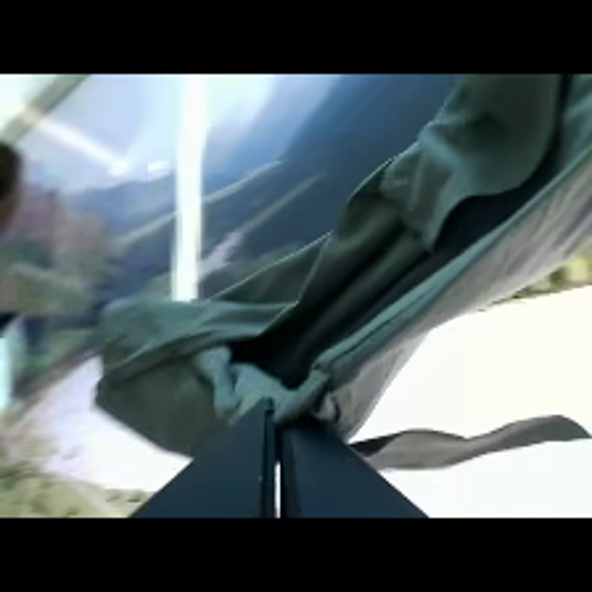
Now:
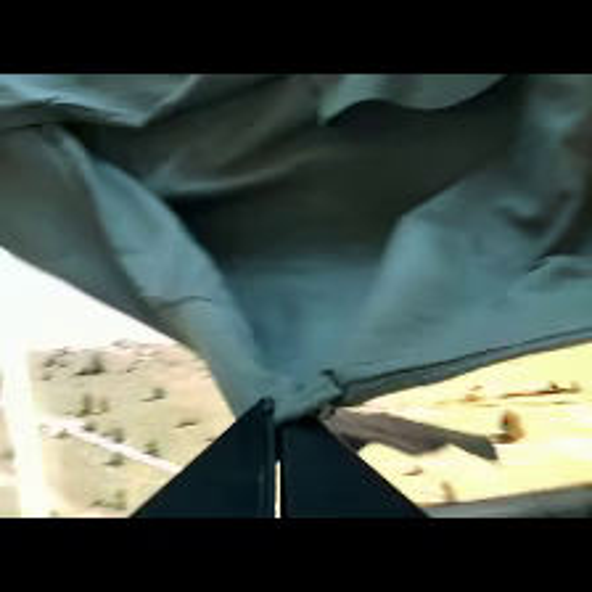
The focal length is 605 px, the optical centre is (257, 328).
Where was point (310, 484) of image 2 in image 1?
on the gripper
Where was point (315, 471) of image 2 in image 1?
on the gripper
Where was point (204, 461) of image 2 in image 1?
on the gripper
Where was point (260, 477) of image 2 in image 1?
on the gripper
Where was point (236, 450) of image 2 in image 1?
on the gripper
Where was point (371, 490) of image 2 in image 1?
on the gripper
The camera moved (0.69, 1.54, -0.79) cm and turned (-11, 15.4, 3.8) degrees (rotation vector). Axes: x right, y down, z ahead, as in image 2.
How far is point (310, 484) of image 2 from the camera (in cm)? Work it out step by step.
Match in image 1: it moves with the camera, so can't triangulate
Depth by eye ~ 11.6 cm
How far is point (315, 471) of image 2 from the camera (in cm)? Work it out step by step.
Match in image 1: it moves with the camera, so can't triangulate
Depth by eye ~ 11.9 cm
